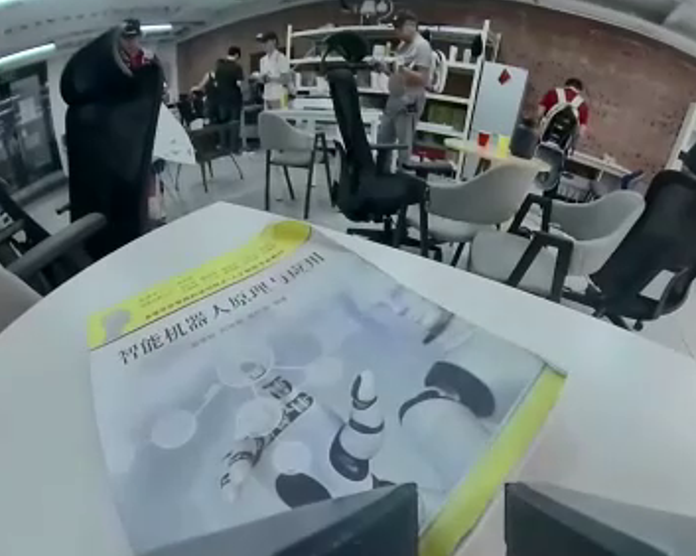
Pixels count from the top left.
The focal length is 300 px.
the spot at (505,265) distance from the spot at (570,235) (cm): 37
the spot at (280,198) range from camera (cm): 275
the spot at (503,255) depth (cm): 98
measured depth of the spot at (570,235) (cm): 98
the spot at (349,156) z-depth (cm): 143
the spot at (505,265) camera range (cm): 92
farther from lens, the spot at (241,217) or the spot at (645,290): spot at (645,290)
